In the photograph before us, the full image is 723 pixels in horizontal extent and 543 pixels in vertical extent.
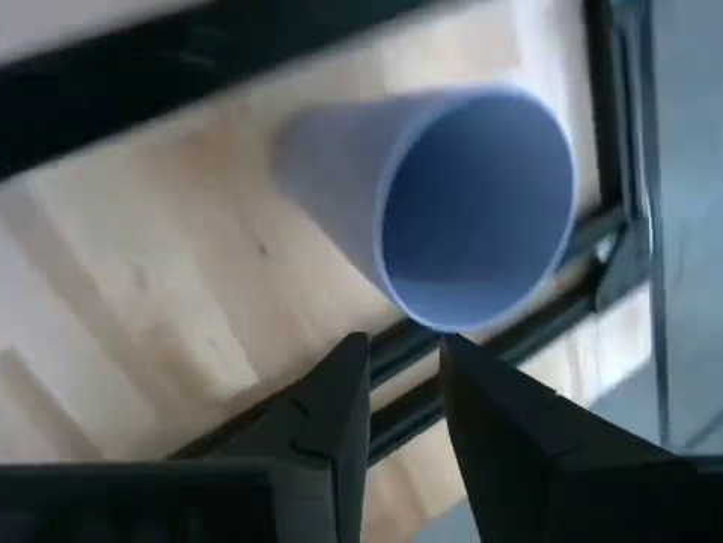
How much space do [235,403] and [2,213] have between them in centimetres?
14.7

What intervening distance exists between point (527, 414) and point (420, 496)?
1.115ft

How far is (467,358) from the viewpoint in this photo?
3.68 inches

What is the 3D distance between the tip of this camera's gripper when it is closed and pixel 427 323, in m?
0.048

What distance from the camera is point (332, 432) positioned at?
0.210ft

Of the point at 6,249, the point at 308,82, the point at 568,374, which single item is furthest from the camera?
the point at 568,374

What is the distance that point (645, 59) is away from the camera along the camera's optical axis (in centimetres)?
31.7

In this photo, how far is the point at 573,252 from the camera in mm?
340

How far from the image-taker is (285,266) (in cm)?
26.7

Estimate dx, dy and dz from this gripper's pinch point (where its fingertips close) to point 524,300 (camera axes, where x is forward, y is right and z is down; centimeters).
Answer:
(5.9, 4.4, -0.8)

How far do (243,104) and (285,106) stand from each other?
2.1 cm

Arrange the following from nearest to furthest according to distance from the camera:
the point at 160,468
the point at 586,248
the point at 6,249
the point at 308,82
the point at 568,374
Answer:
the point at 160,468 → the point at 6,249 → the point at 308,82 → the point at 586,248 → the point at 568,374

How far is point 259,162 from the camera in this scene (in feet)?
0.801

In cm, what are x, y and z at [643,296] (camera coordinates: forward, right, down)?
(41.0, 24.0, 2.1)

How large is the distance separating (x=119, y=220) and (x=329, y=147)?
10.8 centimetres

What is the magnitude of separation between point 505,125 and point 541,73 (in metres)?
0.163

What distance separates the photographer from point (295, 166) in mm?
222

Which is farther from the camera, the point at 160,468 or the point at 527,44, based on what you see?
the point at 527,44

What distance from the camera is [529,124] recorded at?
15.7cm

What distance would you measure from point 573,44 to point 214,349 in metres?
0.283

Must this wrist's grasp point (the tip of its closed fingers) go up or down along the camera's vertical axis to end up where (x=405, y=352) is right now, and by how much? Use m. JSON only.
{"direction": "down", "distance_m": 0.031}

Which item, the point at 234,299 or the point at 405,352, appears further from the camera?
the point at 405,352

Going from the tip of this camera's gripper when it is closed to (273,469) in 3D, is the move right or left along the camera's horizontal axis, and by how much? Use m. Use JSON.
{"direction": "left", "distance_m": 0.019}

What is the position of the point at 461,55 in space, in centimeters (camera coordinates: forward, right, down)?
(27.3, 5.6, -12.1)

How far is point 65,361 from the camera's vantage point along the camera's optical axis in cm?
23.5

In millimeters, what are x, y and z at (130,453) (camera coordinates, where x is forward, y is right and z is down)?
(263, -124, 97)

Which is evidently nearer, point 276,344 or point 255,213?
point 255,213
